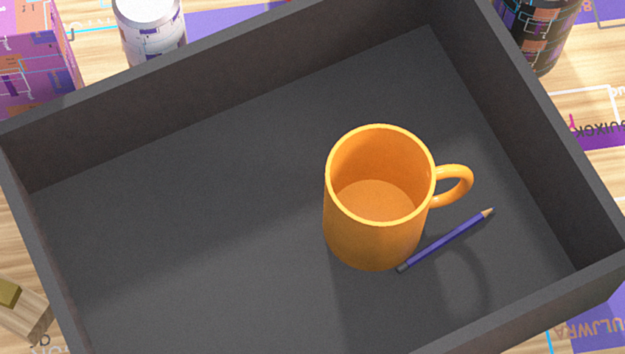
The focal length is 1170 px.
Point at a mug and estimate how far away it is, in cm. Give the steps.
Location: (382, 192)
Endpoints: (333, 149), (421, 230)
Span in pixels = √((421 − 333)² + (230 − 149)²) = 120 px
Actual span ≈ 9.5 cm
Depth = focal length × actual span ÷ span in pixels = 1170 × 9.5 ÷ 120 = 92.6 cm
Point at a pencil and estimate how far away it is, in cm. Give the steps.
Location: (442, 241)
Endpoints: (397, 271), (495, 207)
Span in pixels = √((495 − 397)² + (271 − 207)²) = 117 px
Actual span ≈ 10.1 cm
Depth = focal length × actual span ÷ span in pixels = 1170 × 10.1 ÷ 117 = 101.0 cm
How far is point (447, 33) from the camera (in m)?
1.010
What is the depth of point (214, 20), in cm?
104.8
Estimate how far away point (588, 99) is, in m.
1.022
